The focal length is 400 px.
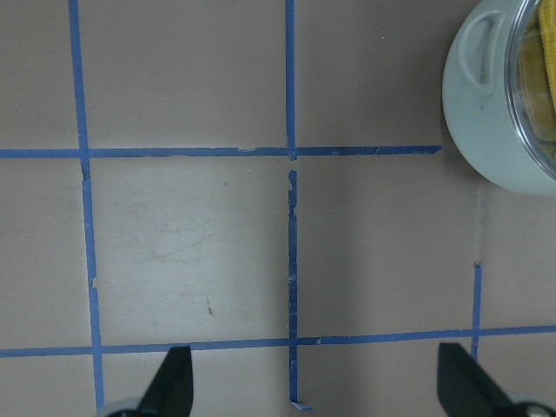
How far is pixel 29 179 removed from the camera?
45.8 cm

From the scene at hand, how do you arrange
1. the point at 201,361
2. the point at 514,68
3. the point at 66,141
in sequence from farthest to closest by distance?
the point at 201,361 → the point at 66,141 → the point at 514,68

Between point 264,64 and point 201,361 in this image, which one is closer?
point 264,64

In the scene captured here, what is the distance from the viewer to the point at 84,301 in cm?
48.1

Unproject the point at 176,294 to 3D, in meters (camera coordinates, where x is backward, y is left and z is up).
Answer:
(-0.488, 0.128, -0.106)

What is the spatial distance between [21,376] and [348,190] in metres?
0.458

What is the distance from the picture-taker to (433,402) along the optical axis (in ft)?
1.748

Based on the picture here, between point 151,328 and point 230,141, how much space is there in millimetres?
248

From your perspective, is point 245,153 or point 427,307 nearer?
point 245,153

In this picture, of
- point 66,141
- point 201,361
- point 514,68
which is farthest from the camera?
point 201,361

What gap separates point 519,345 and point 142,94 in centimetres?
57.2

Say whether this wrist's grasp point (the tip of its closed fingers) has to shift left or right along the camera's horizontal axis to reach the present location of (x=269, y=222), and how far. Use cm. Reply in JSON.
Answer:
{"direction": "left", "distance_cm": 2.6}

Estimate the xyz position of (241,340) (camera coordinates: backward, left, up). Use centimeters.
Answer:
(-50.1, 5.1, -16.6)

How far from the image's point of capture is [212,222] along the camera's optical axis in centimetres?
48.1

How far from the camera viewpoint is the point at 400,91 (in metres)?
0.478

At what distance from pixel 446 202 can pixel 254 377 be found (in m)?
0.326

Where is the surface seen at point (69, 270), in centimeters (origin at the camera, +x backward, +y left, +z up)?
(-47.5, 25.2, -7.4)

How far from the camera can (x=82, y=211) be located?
1.533 feet

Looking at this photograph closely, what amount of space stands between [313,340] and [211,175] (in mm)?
242

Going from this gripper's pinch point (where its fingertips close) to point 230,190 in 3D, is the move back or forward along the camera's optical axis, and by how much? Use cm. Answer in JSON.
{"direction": "forward", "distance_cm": 31.7}

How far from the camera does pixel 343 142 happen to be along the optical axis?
0.481m

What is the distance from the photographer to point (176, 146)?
1.530 ft

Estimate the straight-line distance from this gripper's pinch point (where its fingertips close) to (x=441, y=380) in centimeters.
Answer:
4.8

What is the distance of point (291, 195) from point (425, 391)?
31.7 cm

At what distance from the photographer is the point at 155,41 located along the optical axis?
0.450 meters

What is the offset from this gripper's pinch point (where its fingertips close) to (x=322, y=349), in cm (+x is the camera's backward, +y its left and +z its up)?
(-35.1, -4.0, -12.2)

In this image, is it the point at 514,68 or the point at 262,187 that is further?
the point at 262,187
